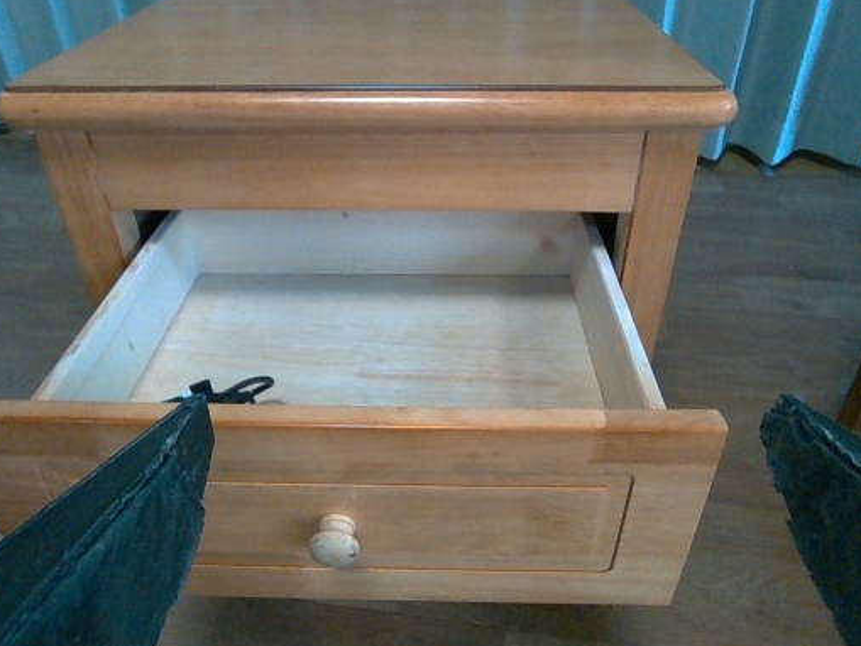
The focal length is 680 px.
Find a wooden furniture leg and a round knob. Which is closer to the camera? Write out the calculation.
Wooden furniture leg: at (648, 230), depth ≈ 47.9 cm
Round knob: at (332, 547), depth ≈ 32.8 cm
Comparison: 32.8 < 47.9
Closer: round knob
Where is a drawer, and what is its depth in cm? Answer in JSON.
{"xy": [460, 428], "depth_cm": 30.7}
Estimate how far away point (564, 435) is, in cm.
30.8
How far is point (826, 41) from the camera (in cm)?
138.9
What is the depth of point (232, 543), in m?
0.360
